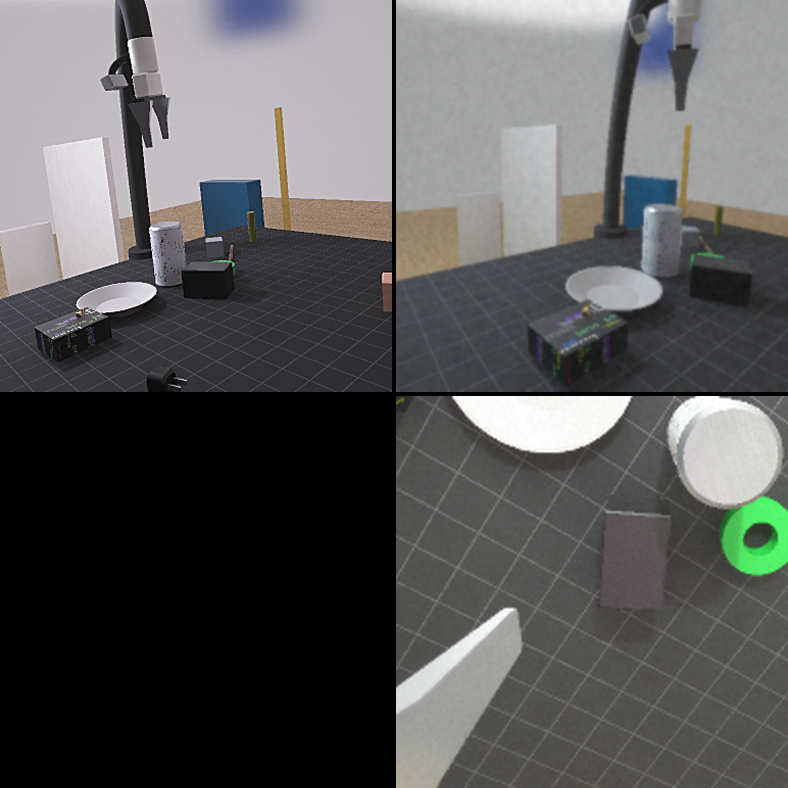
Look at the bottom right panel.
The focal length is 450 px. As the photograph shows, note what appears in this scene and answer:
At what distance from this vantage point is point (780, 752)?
0.496 meters

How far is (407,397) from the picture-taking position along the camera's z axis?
0.367m

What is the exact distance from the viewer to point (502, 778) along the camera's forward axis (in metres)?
0.534

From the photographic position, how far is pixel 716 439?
24.7 cm

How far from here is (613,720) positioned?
0.493 meters

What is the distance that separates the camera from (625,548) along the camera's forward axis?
356 millimetres

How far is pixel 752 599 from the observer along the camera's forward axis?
1.380 ft
